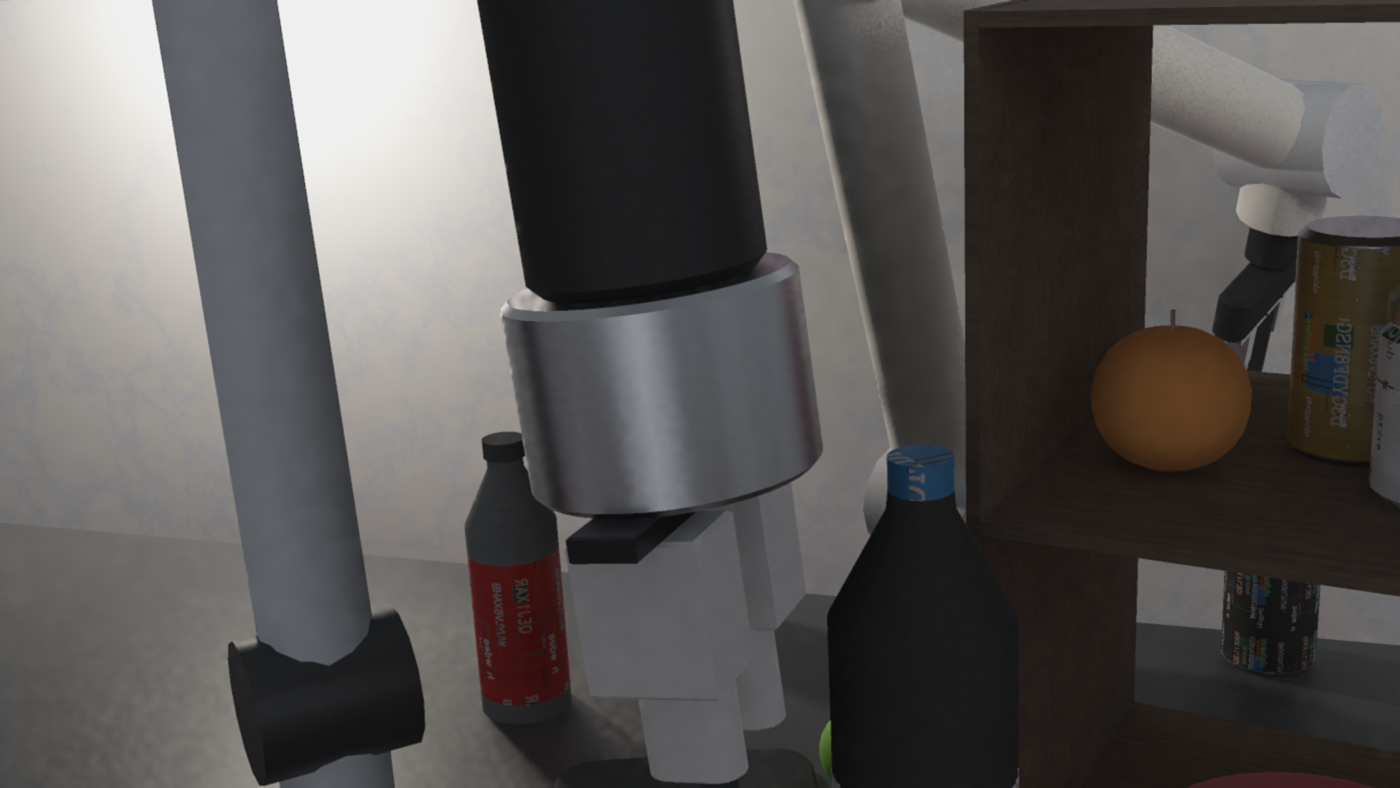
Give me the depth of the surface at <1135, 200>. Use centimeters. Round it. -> Approximately 99 cm
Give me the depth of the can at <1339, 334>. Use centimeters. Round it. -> Approximately 82 cm
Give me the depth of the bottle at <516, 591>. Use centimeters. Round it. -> Approximately 112 cm
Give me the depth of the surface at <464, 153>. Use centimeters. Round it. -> Approximately 167 cm
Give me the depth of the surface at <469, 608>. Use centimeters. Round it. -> Approximately 135 cm
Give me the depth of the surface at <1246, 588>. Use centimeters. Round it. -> Approximately 115 cm
